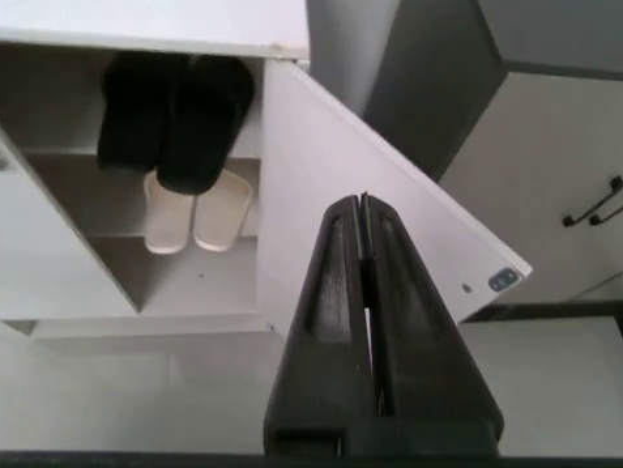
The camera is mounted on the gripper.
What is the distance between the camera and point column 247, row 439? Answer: 40.2 inches.
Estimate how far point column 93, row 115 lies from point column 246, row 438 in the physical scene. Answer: 31.3 inches.
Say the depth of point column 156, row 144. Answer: 21.5 inches.
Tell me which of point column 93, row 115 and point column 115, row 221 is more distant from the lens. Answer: Point column 115, row 221.
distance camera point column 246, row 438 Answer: 40.3 inches.
